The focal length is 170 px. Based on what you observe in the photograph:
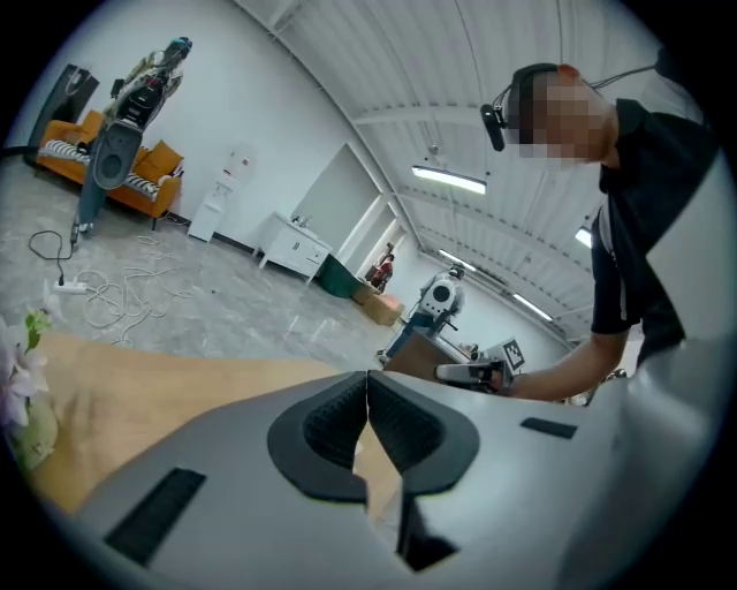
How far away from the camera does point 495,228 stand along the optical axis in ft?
8.372

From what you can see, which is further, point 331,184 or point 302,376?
point 331,184

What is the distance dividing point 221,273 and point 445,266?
4.907 m

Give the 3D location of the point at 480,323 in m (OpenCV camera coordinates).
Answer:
(3.186, 0.944, 4.282)

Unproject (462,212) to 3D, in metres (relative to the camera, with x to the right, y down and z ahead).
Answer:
(1.824, -1.467, 2.900)

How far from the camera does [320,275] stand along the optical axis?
3.510 m

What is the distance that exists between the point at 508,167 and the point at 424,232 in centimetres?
327.9

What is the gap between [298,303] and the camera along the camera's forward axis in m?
2.140

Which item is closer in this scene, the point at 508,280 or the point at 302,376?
the point at 302,376

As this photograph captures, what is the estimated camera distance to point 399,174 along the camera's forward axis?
3.272 m

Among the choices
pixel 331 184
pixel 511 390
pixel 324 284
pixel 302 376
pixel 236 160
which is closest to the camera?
pixel 511 390

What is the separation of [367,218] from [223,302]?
3.491m

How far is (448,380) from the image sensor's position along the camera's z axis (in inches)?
9.79

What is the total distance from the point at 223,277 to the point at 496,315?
225.95 inches

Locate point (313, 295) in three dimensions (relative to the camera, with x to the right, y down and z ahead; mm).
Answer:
(-868, 100, 2780)

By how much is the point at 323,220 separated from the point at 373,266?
211.8 centimetres

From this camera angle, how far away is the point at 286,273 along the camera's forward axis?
2.806 metres

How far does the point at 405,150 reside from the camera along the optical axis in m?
2.453

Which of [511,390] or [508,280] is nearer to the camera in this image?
[511,390]

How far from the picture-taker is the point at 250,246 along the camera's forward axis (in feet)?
7.950

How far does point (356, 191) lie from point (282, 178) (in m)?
1.616

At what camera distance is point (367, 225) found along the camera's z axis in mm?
3969

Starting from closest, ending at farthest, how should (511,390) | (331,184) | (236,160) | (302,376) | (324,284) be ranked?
1. (511,390)
2. (302,376)
3. (236,160)
4. (331,184)
5. (324,284)
